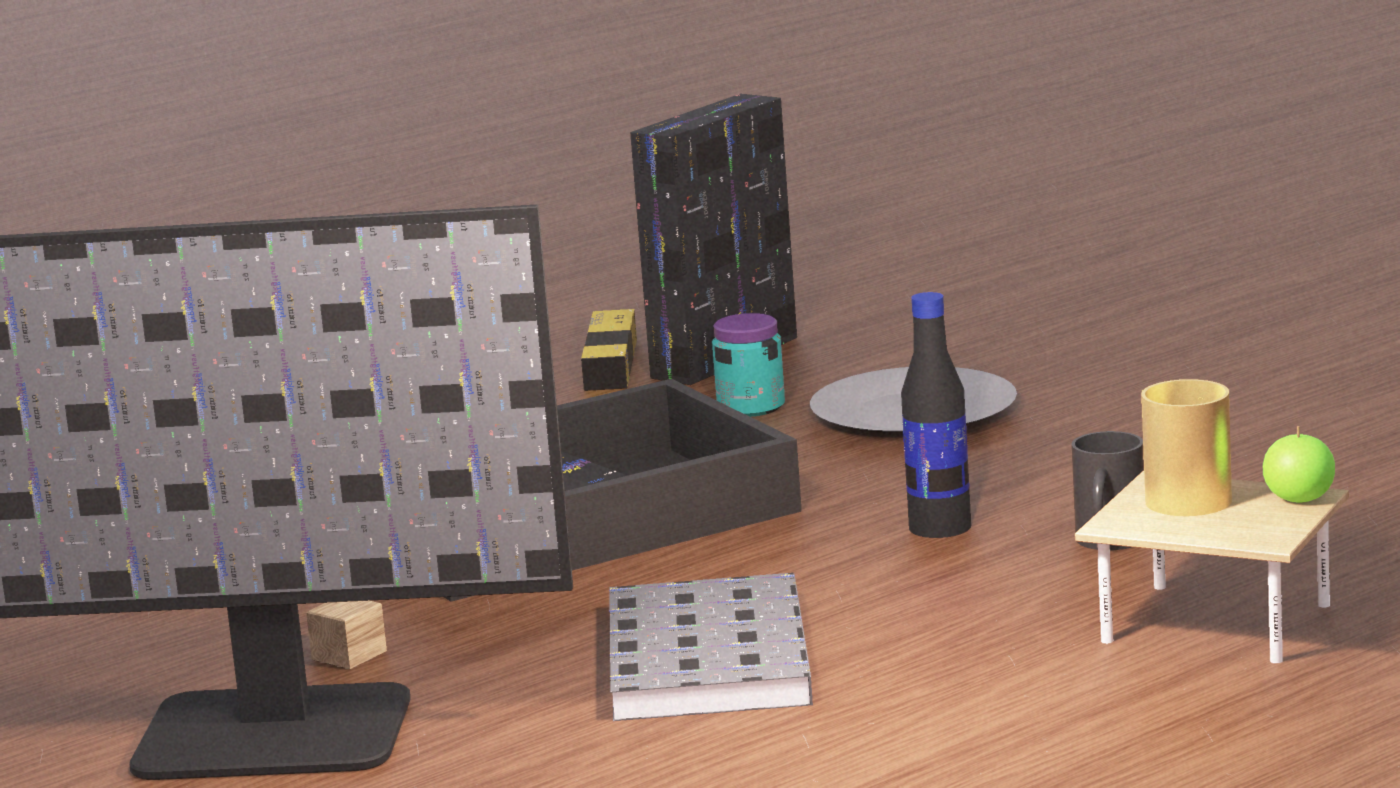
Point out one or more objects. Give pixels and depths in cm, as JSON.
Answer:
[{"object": "bottle", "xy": [934, 429], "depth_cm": 314.2}, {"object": "box", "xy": [712, 228], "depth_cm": 368.8}]

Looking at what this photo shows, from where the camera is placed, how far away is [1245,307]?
3824mm

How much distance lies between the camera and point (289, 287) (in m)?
2.708

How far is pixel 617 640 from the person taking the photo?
291.2 cm

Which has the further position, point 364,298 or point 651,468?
point 651,468

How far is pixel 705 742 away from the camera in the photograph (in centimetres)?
275.4

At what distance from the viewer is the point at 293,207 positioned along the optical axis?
15.145 ft

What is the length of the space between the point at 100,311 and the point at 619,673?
0.533 metres

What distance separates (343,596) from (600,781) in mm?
278

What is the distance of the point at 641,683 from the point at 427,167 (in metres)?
2.080

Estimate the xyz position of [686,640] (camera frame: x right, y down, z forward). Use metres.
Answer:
(-0.012, 0.215, 2.900)

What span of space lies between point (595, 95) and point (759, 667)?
2.443 m

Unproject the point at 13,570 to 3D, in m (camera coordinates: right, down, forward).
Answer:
(-0.577, 0.148, 2.799)

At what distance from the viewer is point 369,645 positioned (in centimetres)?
298.0

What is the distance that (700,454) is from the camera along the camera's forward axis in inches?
134.52

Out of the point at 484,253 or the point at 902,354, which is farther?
the point at 902,354

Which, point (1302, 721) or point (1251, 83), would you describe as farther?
point (1251, 83)

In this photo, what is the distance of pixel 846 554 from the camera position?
3.151m
